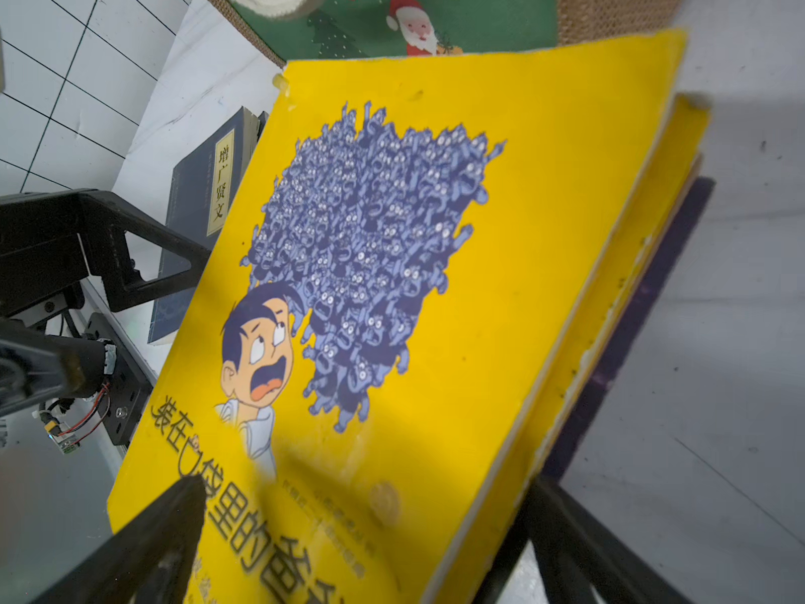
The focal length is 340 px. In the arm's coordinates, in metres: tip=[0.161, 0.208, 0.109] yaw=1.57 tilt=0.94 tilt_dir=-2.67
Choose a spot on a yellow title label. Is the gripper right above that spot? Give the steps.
Yellow title label: pixel (220, 189)
Going straight down, the gripper lands at: (367, 494)
Gap right in the image ≈ -0.186 m
Gap up in the image ≈ 0.201 m
Image right, in the arm's axes = (cos(yaw), sin(yaw)) = (cos(1.57), sin(1.57)) = (0.001, 1.000)
Image up, in the arm's axes = (-sin(yaw), cos(yaw)) = (-1.000, 0.001)
Move = gap right * image right + gap up * image up = -0.186 * (0.001, 1.000) + 0.201 * (-1.000, 0.001) = (-0.201, -0.186) m
New position = tip + move = (0.161, 0.208) + (-0.201, -0.186) = (-0.040, 0.022) m
Distance to move = sqrt((-0.201)^2 + (-0.186)^2) = 0.274 m
Lined up (within 0.02 m)? 0.274 >= 0.02, so no
